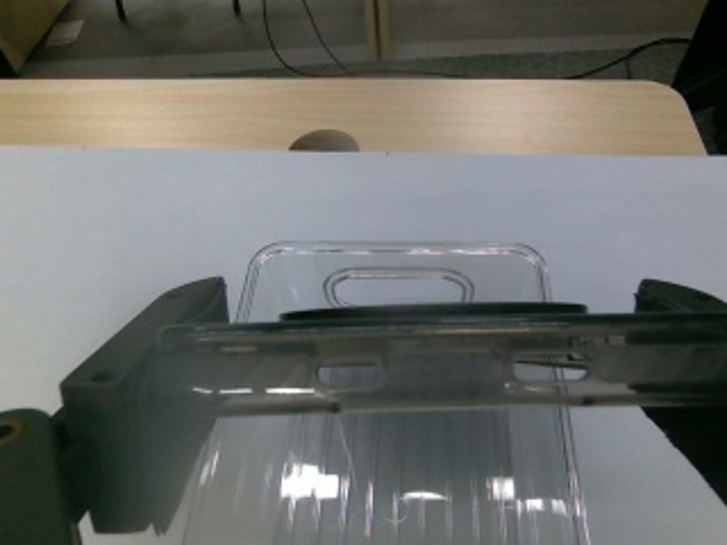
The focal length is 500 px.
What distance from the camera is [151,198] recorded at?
11.73 inches

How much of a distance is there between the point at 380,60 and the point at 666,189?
4.617 ft

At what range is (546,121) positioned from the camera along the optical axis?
0.337 metres

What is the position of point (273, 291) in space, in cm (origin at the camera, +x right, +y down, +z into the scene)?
(-3.2, 0.7, 17.7)

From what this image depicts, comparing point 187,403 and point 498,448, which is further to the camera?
point 498,448

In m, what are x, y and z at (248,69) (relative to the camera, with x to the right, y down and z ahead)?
(-0.361, -0.645, 1.574)

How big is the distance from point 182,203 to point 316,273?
141mm

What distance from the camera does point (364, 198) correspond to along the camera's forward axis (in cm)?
28.2

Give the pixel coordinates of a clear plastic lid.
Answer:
(503, 282)

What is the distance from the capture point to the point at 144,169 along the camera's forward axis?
1.026 feet

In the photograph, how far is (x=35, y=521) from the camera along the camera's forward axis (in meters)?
0.049

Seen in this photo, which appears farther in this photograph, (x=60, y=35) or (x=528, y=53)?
(x=60, y=35)

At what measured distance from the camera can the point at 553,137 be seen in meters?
0.329

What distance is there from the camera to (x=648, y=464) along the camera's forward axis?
0.629ft

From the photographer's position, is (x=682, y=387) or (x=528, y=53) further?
(x=528, y=53)

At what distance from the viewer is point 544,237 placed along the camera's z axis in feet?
0.842

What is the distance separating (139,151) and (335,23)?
152.6 centimetres

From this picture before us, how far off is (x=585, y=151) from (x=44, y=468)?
0.337m
